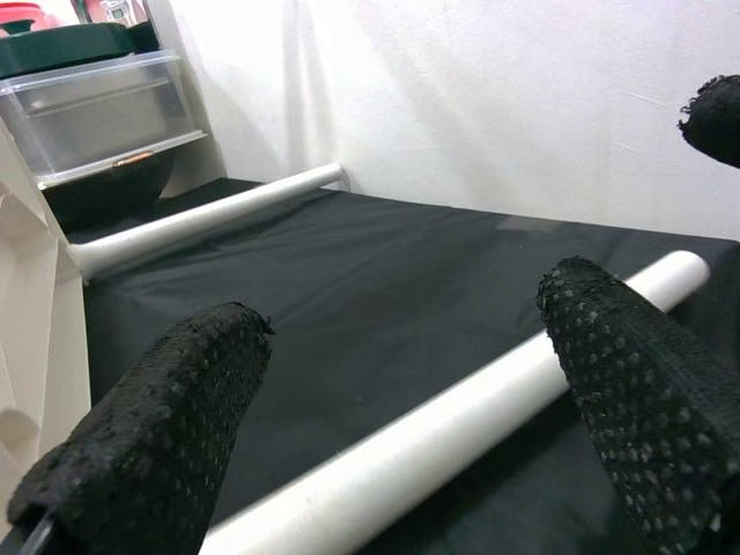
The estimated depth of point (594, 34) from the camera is 17.7 inches.
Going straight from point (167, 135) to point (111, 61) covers 6.9 inches.
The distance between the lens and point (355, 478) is 8.1 inches.
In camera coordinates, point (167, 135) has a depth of 42.2 inches.
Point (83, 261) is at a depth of 23.0 inches.
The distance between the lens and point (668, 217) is 18.2 inches.
